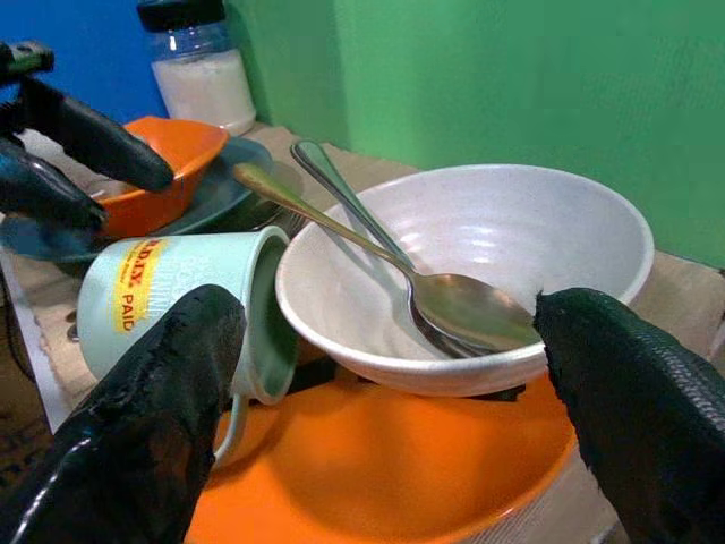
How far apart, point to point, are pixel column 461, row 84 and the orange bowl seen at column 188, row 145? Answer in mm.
Around 244 mm
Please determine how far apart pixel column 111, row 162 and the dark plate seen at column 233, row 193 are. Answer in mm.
Around 152 mm
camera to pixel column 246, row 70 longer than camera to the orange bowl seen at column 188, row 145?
Yes
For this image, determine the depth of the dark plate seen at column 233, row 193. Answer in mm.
Around 360 mm
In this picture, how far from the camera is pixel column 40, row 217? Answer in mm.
Around 154 mm
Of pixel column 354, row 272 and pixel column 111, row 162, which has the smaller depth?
Pixel column 111, row 162
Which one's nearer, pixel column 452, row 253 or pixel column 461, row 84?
Pixel column 452, row 253
